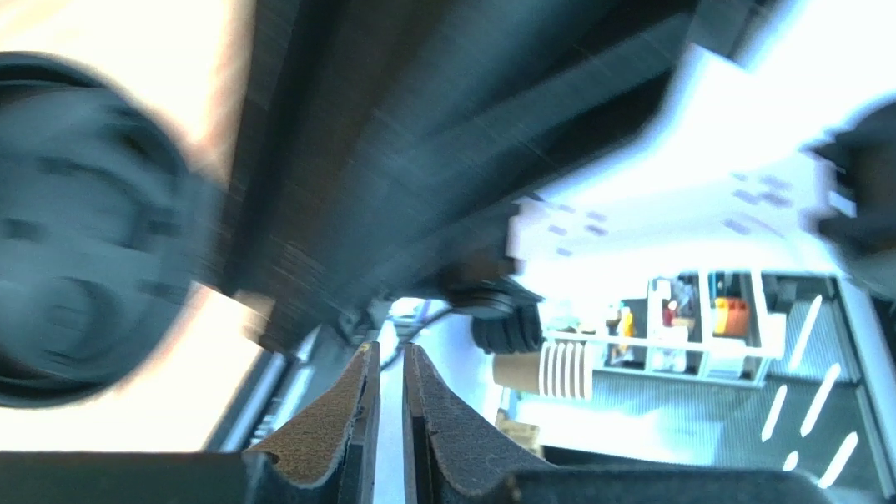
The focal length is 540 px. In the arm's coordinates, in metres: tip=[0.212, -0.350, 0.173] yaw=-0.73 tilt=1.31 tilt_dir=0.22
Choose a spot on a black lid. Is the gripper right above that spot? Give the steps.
Black lid: at (28, 234)
Where the gripper would land: (221, 347)
Offset right in the image: about -0.060 m
Offset up in the image: about 0.030 m
Image right, in the arm's axes = (cos(yaw), sin(yaw)) = (cos(-0.73), sin(-0.73)) = (0.745, -0.667)
Image up, in the arm's axes = (-sin(yaw), cos(yaw)) = (0.667, 0.745)
Move = offset right * image right + offset up * image up = -0.060 * (0.745, -0.667) + 0.030 * (0.667, 0.745) = (-0.025, 0.062) m
New position = tip + move = (0.212, -0.350) + (-0.025, 0.062) = (0.187, -0.288) m
Length of the move = sqrt((-0.025)^2 + 0.062^2) = 0.067 m
Lined up (within 0.02 m)? 0.067 >= 0.02, so no
